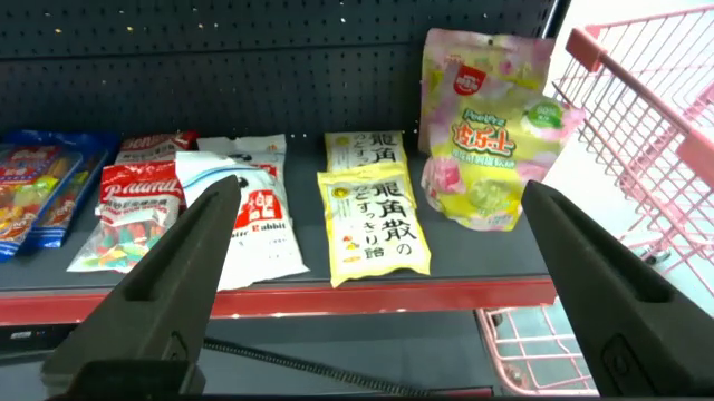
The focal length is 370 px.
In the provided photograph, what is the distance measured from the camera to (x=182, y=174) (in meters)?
0.460

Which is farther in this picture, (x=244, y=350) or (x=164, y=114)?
(x=244, y=350)

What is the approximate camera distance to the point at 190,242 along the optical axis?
9.6 centimetres

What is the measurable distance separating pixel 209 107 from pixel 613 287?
581 mm

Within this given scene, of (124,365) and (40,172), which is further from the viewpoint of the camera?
(40,172)

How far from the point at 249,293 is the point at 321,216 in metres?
0.139

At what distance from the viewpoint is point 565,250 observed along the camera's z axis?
0.104 meters

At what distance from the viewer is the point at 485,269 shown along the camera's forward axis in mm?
454

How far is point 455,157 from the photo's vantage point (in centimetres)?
45.0

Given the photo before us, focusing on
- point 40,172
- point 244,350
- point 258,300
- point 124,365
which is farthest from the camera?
point 244,350

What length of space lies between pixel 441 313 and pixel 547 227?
68.3 cm

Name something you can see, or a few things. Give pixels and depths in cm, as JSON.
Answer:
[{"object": "pink-green bag", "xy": [490, 133], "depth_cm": 41.3}]

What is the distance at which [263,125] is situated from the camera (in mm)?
586

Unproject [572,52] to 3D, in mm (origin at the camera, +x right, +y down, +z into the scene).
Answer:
(258, -185, 438)

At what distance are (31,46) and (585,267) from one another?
2.207 feet

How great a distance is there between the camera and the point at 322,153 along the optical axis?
1.918 ft

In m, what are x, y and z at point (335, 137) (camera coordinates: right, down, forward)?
(-0.036, -0.111, 0.587)

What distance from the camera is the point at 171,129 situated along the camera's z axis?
0.584 meters
